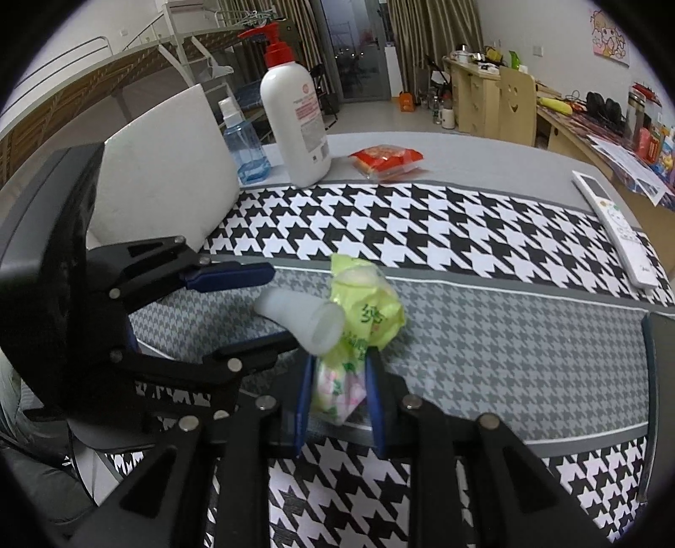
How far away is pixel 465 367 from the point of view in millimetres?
132

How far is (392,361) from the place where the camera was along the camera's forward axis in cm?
14.5

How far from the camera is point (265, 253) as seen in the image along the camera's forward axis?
22.4cm

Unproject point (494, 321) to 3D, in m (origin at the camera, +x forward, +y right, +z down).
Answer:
(0.145, 0.101, 0.022)

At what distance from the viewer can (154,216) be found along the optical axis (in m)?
0.186

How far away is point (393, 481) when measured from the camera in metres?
0.103

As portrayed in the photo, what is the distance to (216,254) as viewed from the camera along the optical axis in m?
0.240

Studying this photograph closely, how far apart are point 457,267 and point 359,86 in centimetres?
385.3

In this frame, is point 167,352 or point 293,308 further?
point 167,352

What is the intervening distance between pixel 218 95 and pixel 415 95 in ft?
8.297

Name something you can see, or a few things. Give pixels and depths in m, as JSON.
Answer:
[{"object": "houndstooth worktop", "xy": [484, 337], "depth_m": 0.140}, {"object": "white bottle", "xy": [295, 122], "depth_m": 0.217}, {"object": "black-and-white houndstooth cloth", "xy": [422, 235], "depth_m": 0.200}, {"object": "red packet", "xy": [386, 158], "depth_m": 0.244}, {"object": "yellow-green packet", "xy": [367, 307], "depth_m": 0.114}, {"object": "green-and-pink tissue pack", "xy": [337, 389], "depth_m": 0.107}]

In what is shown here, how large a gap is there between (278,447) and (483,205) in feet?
0.817

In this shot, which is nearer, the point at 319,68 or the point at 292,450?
the point at 292,450

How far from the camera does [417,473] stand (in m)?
0.051

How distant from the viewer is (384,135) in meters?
0.340

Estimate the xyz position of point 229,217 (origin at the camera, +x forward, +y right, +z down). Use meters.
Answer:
(0.279, -0.129, -0.082)

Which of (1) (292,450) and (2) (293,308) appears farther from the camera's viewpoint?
(2) (293,308)

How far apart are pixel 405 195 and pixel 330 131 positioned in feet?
8.644
